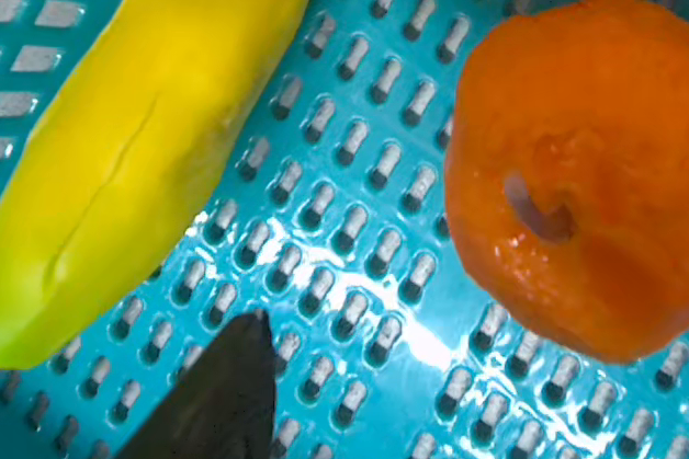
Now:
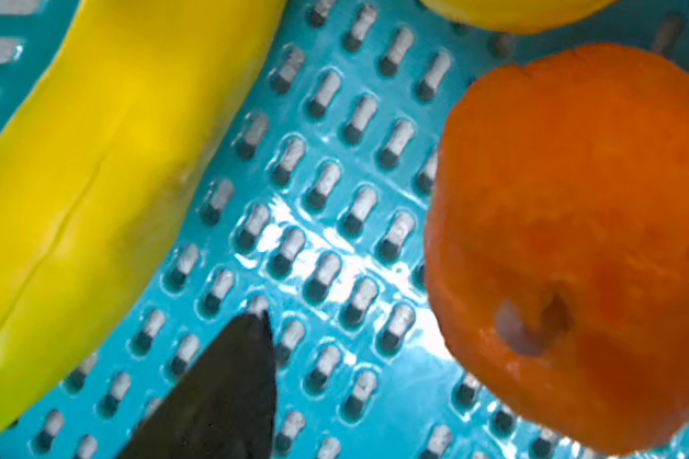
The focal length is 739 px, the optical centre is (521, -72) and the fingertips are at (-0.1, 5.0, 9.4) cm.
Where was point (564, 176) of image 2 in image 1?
[567, 97]
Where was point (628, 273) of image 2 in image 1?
[625, 181]
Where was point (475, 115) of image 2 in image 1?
[489, 54]
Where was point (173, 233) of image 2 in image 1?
[216, 177]
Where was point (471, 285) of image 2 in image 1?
[485, 201]
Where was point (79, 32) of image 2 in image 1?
out of view
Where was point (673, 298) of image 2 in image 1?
[667, 205]
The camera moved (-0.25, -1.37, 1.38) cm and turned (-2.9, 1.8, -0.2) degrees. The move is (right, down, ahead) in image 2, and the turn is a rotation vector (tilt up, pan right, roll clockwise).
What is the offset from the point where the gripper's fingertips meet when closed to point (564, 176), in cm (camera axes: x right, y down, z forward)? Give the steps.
Same point in image 1: (567, 97)
Lens distortion: small
Corrected for the turn = (567, 97) rotated by (2.9, -1.8, 0.2) degrees = (543, 58)
Parallax in y = 58 − 176 = -118 px
Pixels from centre = 58 − (-72) = 130 px
Depth = (focal length × move down − pixels from centre × move ahead) / parallax = (739 × (-1.37) − 130 × 1.38) / (-118) = (-1012.43 − 179.4) / (-118) = -1191.83 / (-118) = 10.1 cm
Right of the camera ≈ 0.6 cm
Down from the camera ≈ 3.2 cm
From the fingertips = (right, down, depth) − fingertips = (0.6, 3.2, 10.1) − (-0.1, 5.0, 9.4) = (0.7, -1.8, 0.7) cm
Between the fingers? maybe
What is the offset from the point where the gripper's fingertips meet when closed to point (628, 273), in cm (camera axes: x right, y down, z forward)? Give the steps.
Same point in image 1: (625, 181)
Lens distortion: small
Corrected for the turn = (625, 181) rotated by (2.9, -1.8, 0.2) degrees = (599, 139)
Parallax in y = 139 − 273 = -134 px
Pixels from centre = 139 − (-72) = 211 px
Depth = (focal length × move down − pixels from centre × move ahead) / parallax = (739 × (-1.37) − 211 × 1.38) / (-134) = (-1012.43 − 291.18) / (-134) = -1303.61 / (-134) = 9.7 cm
Right of the camera ≈ 1.4 cm
Down from the camera ≈ 4.2 cm
From the fingertips = (right, down, depth) − fingertips = (1.4, 4.2, 9.7) − (-0.1, 5.0, 9.4) = (1.5, -0.8, 0.3) cm
Between the fingers? maybe
